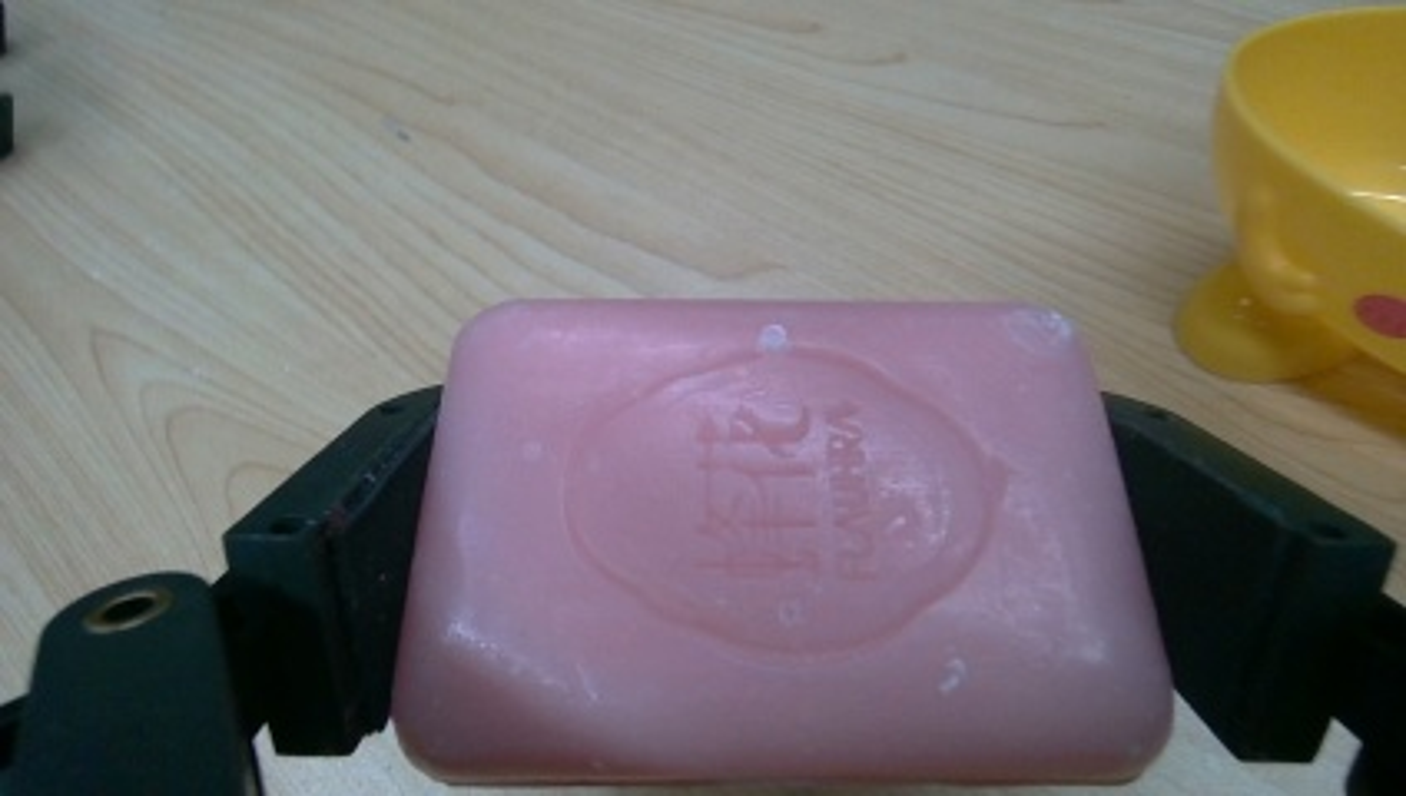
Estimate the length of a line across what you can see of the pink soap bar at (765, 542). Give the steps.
Actual span ≈ 7.4 cm
Edges: (419, 542), (1135, 542)
Span in the image = 1135 - 419 = 716 px
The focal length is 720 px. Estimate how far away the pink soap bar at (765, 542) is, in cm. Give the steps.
Depth = focal length * actual span / span in the image = 720 * 7.4 / 716 = 7.4 cm
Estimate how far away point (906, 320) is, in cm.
8.3
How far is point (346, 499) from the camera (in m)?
0.07
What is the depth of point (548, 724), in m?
0.07
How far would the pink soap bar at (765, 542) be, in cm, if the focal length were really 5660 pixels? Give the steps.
Depth = focal length * actual span / span in the image = 5660 * 7.4 / 716 = 58.5 cm
